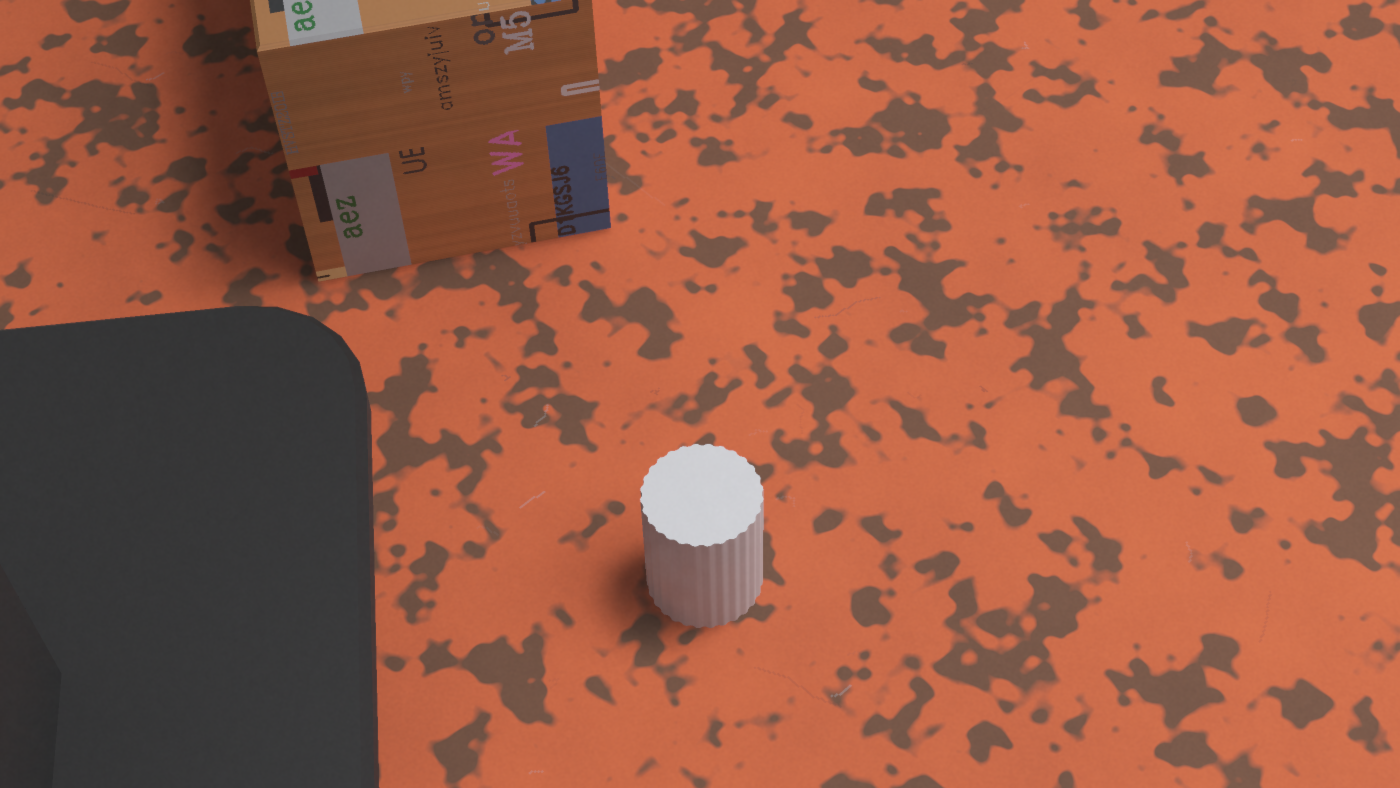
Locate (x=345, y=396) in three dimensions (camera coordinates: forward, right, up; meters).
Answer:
(0.395, -0.069, 0.000)

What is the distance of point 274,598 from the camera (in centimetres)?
36.8

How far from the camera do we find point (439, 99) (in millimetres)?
392

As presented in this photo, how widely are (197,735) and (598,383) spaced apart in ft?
0.350

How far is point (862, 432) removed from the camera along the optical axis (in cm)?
40.0

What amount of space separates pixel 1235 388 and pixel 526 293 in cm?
14.5

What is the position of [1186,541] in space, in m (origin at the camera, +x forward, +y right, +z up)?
(0.383, 0.092, -0.028)

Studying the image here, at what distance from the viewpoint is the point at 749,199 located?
0.437 metres

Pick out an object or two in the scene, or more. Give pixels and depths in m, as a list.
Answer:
- cap (703, 535): 0.353 m

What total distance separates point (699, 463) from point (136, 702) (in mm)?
107

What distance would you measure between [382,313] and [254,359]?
0.102 feet

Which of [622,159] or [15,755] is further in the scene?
[622,159]

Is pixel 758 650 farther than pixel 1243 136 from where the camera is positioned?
No

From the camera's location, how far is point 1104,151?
44.3 cm

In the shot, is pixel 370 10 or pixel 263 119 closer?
pixel 370 10

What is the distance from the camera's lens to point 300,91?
1.254 feet

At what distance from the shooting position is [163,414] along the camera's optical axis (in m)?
0.394

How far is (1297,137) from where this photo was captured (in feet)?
1.459
